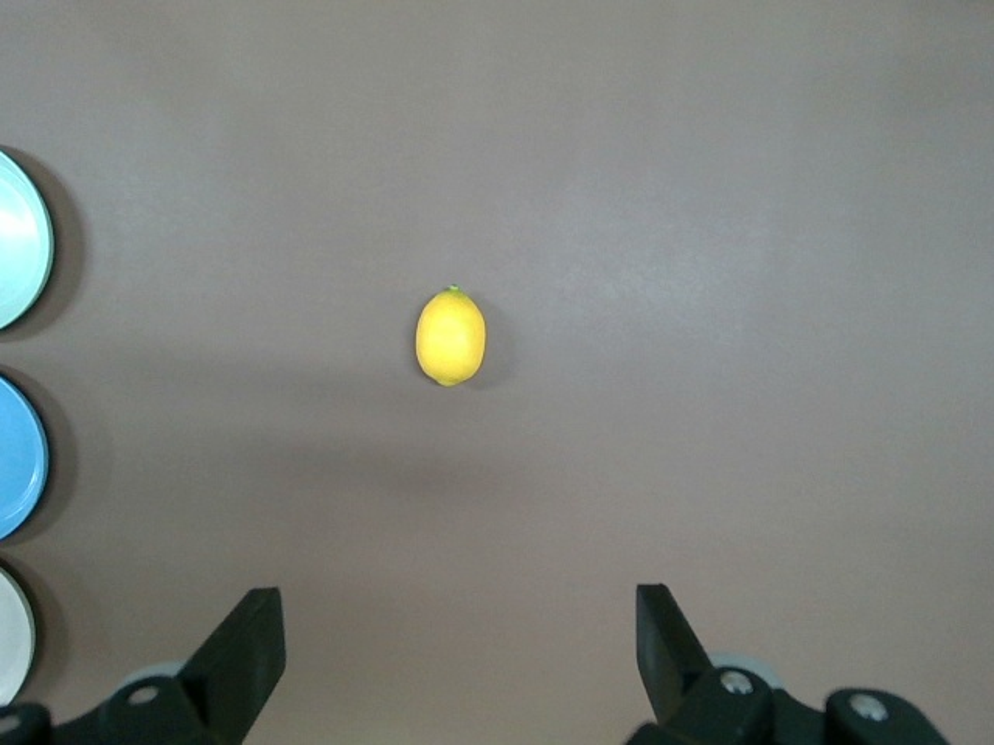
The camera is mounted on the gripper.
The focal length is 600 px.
[INFO] the lemon seen at (451, 340) offset from fingertips: Left 3.0 centimeters, then up 4.7 centimeters, then forward 37.7 centimeters
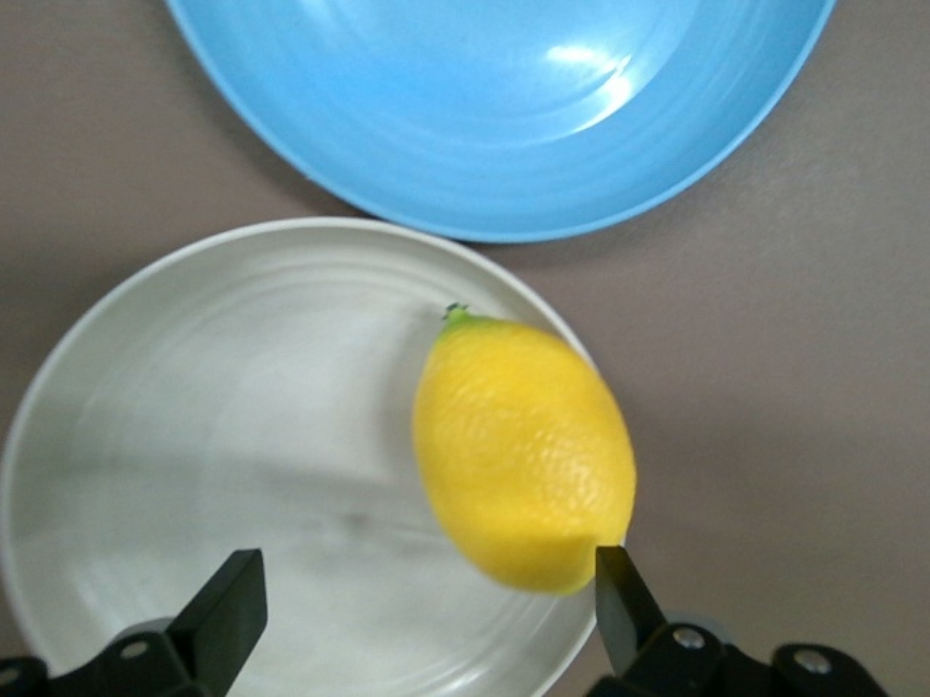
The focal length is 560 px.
[INFO] the blue plate seen at (475, 119) offset from fingertips: Right 1.3 centimeters, then up 13.2 centimeters, then forward 3.4 centimeters
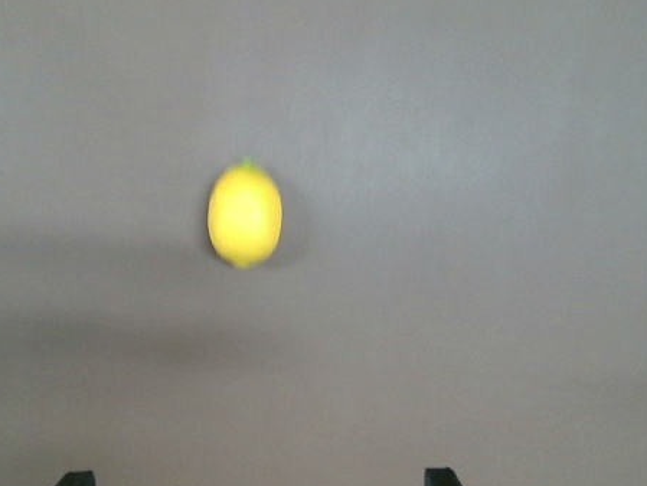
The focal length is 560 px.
[INFO] the lemon seen at (245, 202) offset from fingertips: Left 3.0 centimeters, then up 8.3 centimeters, then forward 30.4 centimeters
